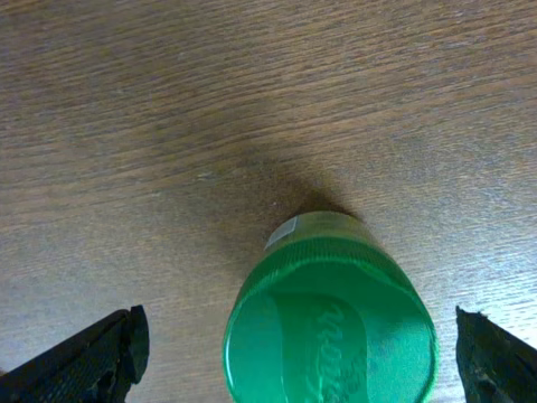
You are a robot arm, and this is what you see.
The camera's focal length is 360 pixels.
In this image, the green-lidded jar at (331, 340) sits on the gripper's right.
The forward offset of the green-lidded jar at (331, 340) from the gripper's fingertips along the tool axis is 0.7 cm.
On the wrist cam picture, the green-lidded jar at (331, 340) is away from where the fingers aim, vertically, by 1.0 cm down.
